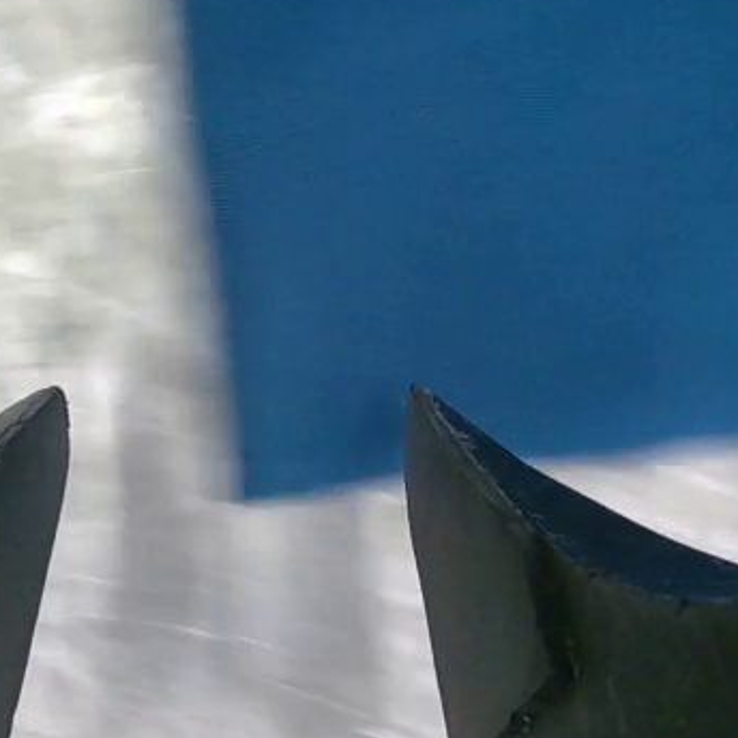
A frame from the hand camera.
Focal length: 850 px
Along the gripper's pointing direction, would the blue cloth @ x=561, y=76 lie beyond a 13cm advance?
no
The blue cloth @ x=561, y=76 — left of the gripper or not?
no
